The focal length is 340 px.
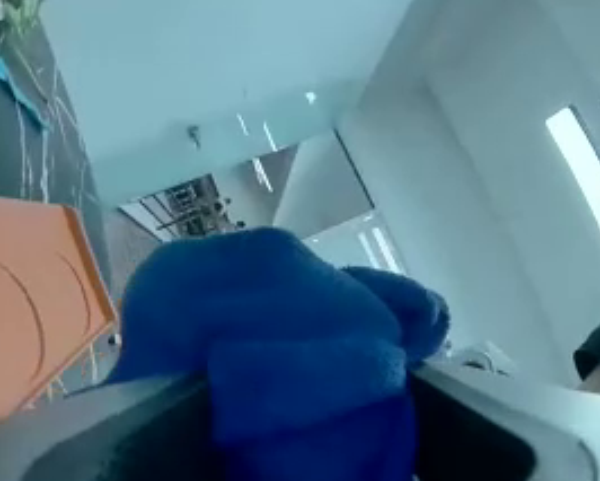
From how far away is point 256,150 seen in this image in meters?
2.84

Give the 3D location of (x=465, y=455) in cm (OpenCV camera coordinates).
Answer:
(4.1, 5.5, 7.5)

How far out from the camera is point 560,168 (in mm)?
2211

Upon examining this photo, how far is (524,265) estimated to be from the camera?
2901 millimetres

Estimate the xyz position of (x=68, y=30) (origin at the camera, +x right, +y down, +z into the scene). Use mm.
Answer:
(-938, -815, 1053)

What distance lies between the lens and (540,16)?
1.80 meters

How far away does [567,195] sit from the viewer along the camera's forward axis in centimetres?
223.7

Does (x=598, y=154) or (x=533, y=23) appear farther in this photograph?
(x=533, y=23)

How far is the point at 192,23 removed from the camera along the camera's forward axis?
133.7 centimetres

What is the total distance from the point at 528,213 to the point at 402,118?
4.894 ft

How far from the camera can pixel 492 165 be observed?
2.85 meters

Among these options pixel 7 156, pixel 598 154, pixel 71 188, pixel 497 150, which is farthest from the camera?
pixel 497 150

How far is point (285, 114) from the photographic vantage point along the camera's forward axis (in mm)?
2504

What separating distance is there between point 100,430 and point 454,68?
3.46m

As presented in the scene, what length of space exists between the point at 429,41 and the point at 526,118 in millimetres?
1004

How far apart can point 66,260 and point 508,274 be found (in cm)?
349.7

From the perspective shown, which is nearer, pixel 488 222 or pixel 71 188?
pixel 71 188

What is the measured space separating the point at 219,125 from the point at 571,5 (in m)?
2.53

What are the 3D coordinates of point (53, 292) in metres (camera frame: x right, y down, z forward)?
(-0.213, 0.050, 0.259)

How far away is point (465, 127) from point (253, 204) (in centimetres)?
244.9

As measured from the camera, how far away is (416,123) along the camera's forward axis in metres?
3.17

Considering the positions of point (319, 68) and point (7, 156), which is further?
point (319, 68)

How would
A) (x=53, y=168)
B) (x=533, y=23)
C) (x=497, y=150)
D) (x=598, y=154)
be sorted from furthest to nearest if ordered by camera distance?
(x=497, y=150)
(x=533, y=23)
(x=598, y=154)
(x=53, y=168)
